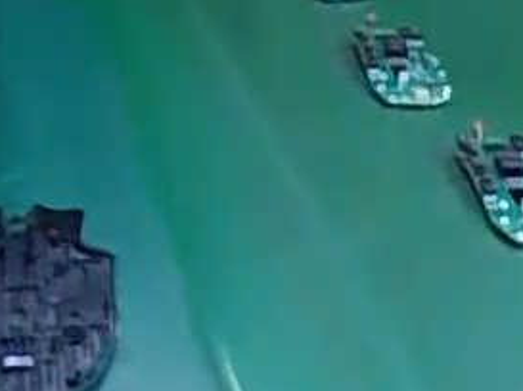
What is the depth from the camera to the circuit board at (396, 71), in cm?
67.5
